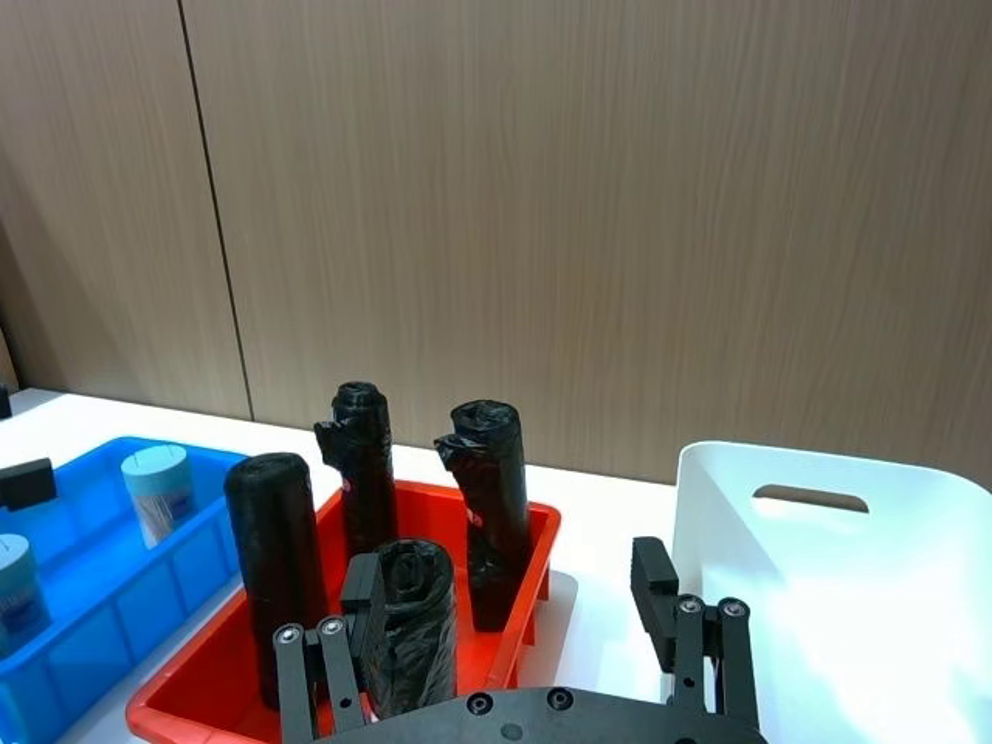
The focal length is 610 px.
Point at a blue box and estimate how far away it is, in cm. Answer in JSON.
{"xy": [118, 595], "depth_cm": 38.4}
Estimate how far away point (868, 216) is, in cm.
49.0
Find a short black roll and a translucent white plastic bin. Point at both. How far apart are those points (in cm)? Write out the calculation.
Short black roll: pixel (270, 499), depth ≈ 32.5 cm
Translucent white plastic bin: pixel (870, 603), depth ≈ 45.0 cm
Offset in the image plane ≈ 41.3 cm
Depth offset = 45.0 - 32.5 = 12.5 cm
Distance = √(offset in the image plane² + depth offset²) = √(41.3² + 12.5²) = 43.2 cm
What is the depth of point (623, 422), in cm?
62.1
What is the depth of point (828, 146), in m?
0.481
